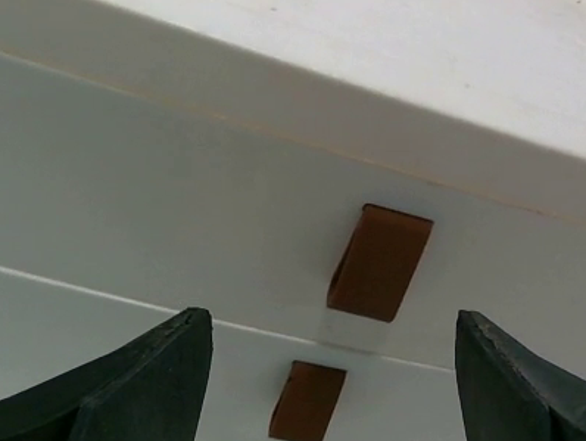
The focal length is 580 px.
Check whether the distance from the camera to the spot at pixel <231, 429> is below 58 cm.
Yes
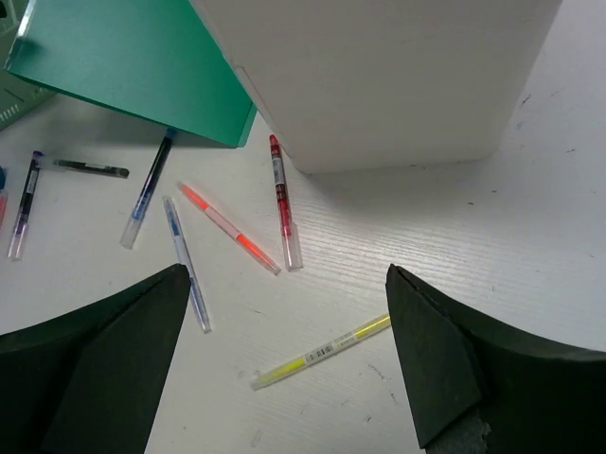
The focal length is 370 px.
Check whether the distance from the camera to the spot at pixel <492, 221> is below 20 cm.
No
